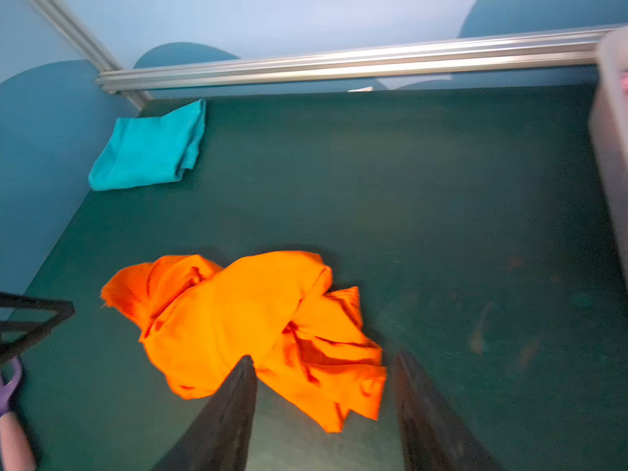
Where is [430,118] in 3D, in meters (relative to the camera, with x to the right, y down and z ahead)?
(0.197, -0.186, 0.435)

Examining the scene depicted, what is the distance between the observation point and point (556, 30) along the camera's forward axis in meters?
0.338

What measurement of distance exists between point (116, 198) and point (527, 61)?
2.566 feet

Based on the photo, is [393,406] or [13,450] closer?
[393,406]

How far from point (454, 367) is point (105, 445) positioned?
466mm

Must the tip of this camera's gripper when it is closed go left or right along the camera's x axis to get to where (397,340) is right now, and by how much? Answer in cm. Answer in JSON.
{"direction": "right", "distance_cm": 10.2}

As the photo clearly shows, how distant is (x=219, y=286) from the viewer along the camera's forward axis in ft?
1.173

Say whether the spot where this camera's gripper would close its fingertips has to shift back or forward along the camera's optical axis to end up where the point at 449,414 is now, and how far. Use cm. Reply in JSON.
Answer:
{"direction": "back", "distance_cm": 2.9}

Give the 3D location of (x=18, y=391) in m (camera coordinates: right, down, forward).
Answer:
(-0.484, 0.238, 0.453)

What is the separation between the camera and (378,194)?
1.337 ft

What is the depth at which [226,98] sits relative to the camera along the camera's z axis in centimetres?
61.1

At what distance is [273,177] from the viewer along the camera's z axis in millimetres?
480

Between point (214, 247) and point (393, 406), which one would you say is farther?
point (214, 247)

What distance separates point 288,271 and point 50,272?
532mm

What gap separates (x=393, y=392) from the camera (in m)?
0.310

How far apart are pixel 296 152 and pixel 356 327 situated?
0.308 meters

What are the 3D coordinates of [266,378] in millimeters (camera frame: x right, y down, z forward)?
(-58, 165, 336)

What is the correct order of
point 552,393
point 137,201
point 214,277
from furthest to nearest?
point 137,201 > point 214,277 > point 552,393

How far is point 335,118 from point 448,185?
0.238m

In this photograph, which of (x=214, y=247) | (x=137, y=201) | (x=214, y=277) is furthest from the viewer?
(x=137, y=201)

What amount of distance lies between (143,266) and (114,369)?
15.2 centimetres

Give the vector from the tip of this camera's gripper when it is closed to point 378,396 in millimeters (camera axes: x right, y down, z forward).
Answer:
(71, 119, 202)

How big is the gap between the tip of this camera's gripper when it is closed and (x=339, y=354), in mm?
243

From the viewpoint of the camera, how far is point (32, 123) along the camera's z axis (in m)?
0.516

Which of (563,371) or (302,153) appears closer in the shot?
(563,371)

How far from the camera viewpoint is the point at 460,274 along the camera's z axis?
33.4 centimetres

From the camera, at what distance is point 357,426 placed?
0.308m
